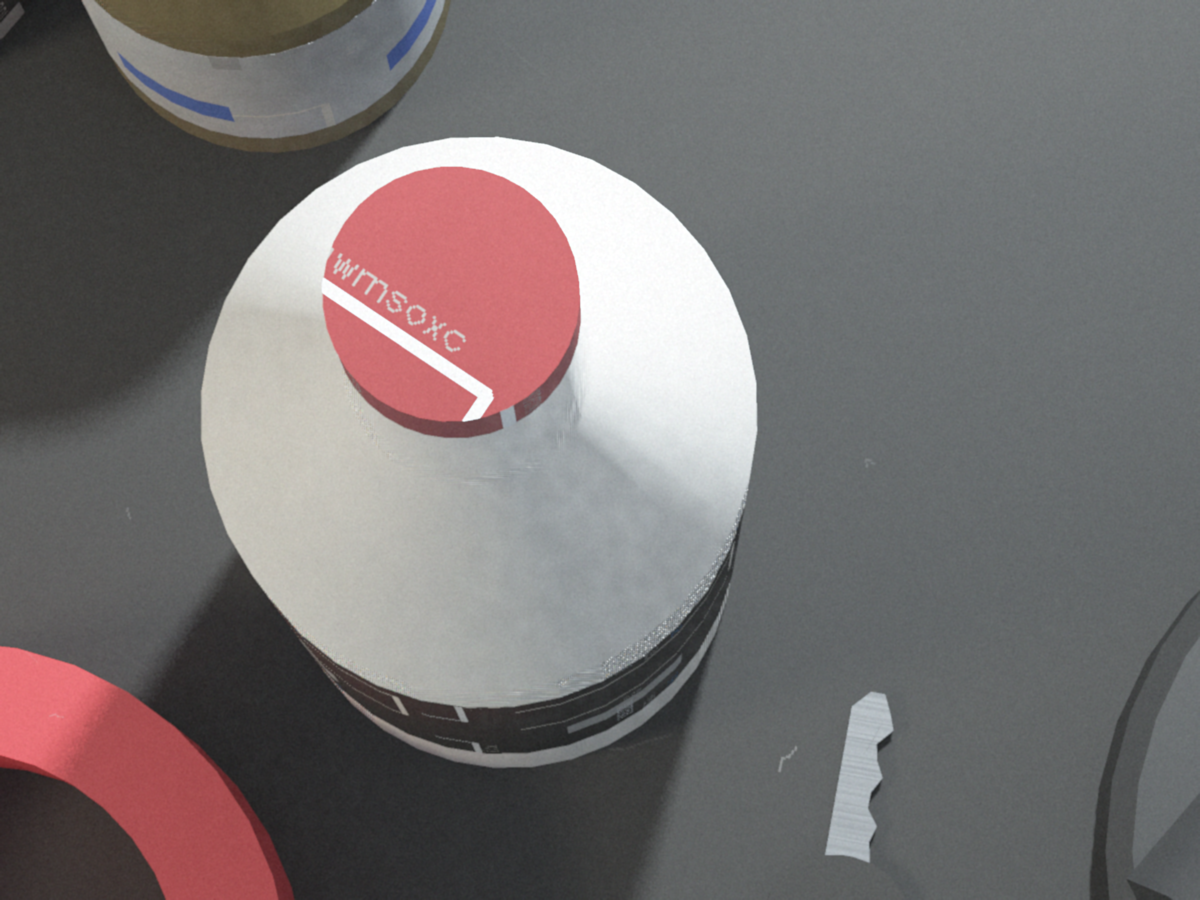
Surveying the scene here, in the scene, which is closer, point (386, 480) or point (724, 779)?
point (386, 480)

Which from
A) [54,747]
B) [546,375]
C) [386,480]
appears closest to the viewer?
[546,375]

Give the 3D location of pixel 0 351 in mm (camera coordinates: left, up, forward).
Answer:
(102, 17, 954)

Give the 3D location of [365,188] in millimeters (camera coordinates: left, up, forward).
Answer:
(32, 35, 756)

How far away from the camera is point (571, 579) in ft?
2.42

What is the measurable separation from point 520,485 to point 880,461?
24.4 cm

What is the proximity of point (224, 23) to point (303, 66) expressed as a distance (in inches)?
1.39

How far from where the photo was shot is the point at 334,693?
94.7 centimetres

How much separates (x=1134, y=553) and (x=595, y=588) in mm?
224

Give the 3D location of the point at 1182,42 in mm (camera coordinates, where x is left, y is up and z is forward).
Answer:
(-100, 70, 959)

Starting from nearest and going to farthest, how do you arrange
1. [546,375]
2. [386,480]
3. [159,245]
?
[546,375], [386,480], [159,245]

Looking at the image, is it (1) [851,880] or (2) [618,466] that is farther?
(1) [851,880]

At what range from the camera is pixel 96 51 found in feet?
3.15

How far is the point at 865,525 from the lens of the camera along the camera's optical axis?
950mm

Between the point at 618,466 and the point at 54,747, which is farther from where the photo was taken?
the point at 54,747

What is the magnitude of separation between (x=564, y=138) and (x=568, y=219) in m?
0.22

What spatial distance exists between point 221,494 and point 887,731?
21.1 cm

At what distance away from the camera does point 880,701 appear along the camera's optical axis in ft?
3.09

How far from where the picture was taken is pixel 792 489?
0.95m

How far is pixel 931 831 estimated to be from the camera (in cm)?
94.4

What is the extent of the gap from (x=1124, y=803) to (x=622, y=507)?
0.660 feet

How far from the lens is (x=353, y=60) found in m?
0.90

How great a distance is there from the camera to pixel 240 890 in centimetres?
89.5
